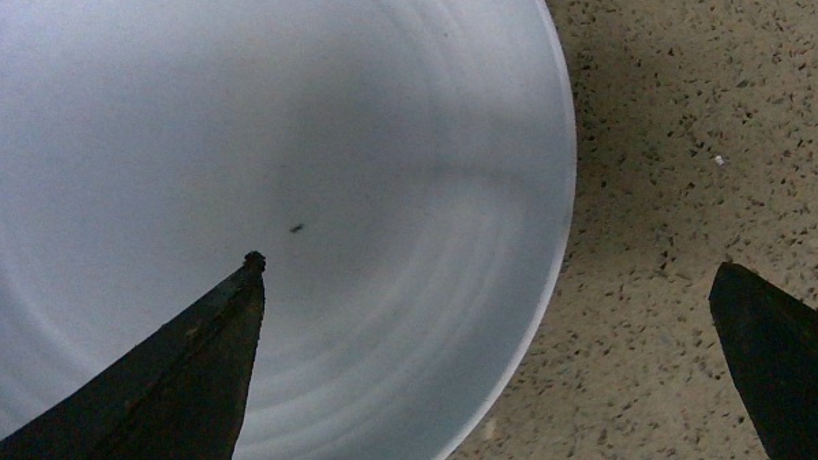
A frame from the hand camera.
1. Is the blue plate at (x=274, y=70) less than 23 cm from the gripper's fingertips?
Yes.
